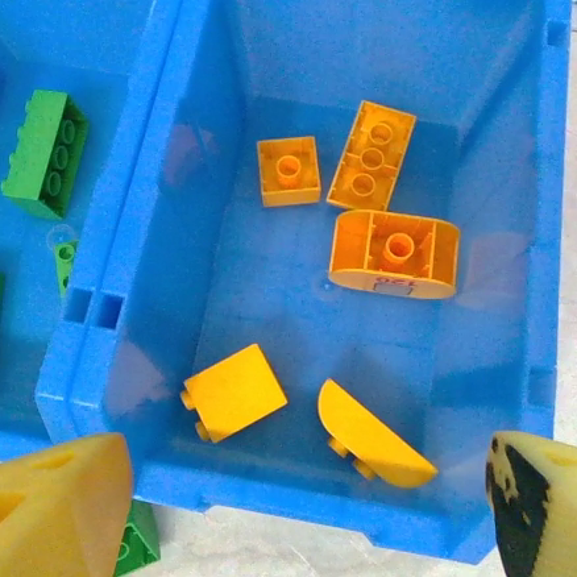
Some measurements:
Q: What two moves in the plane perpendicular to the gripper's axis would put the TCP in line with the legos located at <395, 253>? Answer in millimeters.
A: right by 45mm / down by 36mm
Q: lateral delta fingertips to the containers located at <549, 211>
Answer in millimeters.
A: right by 86mm
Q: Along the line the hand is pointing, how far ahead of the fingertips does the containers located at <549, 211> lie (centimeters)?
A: approximately 10cm
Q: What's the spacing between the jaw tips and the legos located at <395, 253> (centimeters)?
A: approximately 17cm
